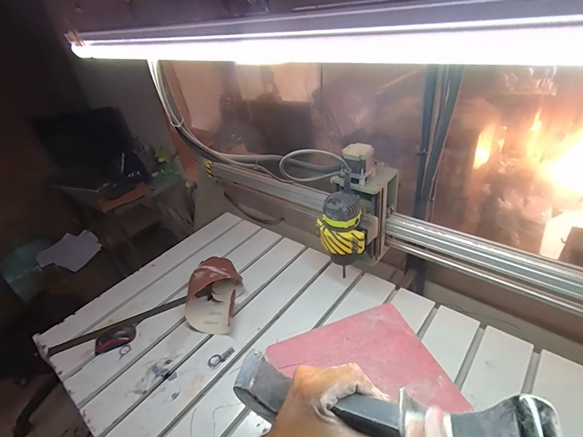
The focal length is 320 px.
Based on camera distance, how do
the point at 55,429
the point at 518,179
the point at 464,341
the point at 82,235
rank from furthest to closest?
the point at 82,235, the point at 55,429, the point at 518,179, the point at 464,341

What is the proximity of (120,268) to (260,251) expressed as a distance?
127.0 centimetres

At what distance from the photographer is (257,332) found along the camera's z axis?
30.99 inches

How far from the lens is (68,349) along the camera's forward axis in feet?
2.70

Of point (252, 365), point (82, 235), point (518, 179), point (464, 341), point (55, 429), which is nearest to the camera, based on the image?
point (252, 365)

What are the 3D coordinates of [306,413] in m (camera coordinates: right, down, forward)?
(0.013, 0.170, 0.277)

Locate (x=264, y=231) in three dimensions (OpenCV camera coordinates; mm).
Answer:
(-96, 48, 1126)

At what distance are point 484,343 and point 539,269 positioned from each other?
0.21 meters

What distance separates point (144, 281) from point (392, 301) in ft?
2.44

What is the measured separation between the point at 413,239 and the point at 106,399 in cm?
77.6

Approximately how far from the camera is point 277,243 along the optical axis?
1.07 m

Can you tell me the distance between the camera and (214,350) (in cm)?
76.0

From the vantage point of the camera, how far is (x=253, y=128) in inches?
67.86

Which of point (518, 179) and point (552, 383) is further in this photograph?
point (518, 179)

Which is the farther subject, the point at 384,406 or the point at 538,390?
the point at 538,390

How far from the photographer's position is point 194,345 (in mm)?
783

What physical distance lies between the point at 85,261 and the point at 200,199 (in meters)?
1.01

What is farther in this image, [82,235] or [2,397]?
[82,235]

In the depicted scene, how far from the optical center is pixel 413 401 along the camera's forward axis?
0.28 m

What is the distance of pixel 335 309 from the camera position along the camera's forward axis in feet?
2.70

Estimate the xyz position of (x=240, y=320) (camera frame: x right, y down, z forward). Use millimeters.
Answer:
(-132, 264, 823)

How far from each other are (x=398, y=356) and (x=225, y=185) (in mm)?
853

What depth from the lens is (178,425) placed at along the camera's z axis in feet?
2.10
